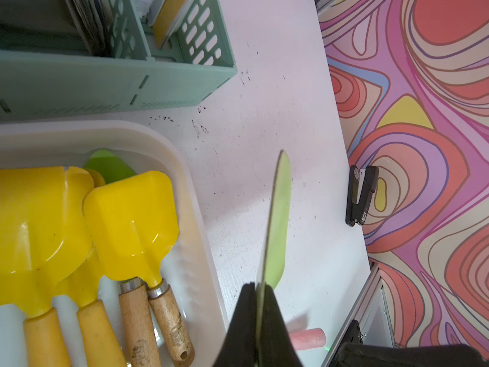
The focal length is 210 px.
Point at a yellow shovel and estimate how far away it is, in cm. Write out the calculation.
Position in the image: (24, 235)
Edges: (26, 168), (26, 346)
Apparent span = 346 - 168 = 178 px
Physical span ~ 11.6 cm
Depth = focal length * physical span / apparent span = 210 * 11.6 / 178 = 13.7 cm
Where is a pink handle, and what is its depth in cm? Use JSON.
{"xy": [307, 339], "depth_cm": 33.2}
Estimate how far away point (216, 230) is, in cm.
27.2
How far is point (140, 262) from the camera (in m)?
0.19
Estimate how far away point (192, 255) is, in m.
0.20
